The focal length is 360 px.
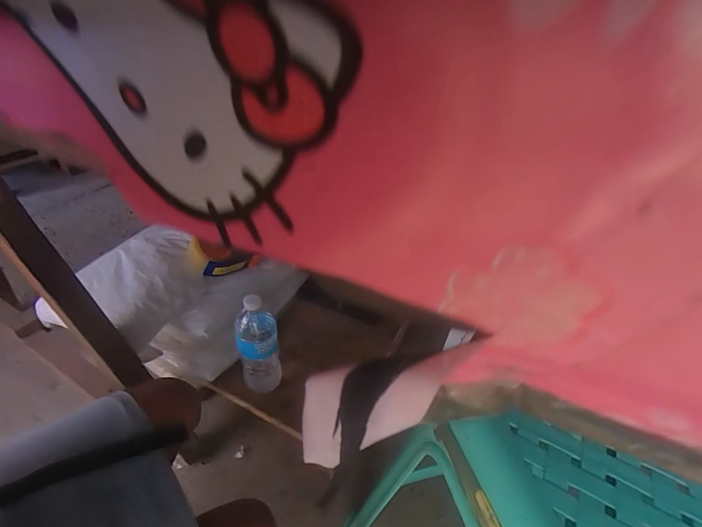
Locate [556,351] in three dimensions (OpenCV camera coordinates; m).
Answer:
(0.041, 0.018, 0.071)

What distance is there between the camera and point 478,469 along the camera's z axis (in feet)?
0.833

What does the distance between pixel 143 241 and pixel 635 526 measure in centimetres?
96.4

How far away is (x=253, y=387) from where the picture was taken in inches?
29.95

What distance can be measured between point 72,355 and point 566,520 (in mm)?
899

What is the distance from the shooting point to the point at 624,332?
63 mm

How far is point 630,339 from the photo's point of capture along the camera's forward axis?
0.208ft

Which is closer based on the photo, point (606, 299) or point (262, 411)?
point (606, 299)

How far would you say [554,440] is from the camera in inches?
10.04

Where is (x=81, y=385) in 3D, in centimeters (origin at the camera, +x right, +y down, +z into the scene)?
(-53.8, 24.3, 70.8)

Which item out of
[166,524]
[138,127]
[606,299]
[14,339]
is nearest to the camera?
[606,299]

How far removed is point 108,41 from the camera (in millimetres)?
83

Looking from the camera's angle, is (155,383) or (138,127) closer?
(138,127)

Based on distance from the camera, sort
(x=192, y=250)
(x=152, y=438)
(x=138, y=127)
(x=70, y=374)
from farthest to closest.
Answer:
(x=192, y=250) → (x=70, y=374) → (x=152, y=438) → (x=138, y=127)

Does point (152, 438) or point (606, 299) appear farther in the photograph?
point (152, 438)

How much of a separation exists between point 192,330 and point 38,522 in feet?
1.384

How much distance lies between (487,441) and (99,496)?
0.474m

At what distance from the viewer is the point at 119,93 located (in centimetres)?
9.3

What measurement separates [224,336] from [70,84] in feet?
2.686

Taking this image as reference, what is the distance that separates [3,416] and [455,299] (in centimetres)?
125.6

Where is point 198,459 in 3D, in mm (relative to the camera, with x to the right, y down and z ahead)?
(-341, 436, 792)

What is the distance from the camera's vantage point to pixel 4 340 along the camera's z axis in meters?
1.069

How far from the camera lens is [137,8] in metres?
0.072
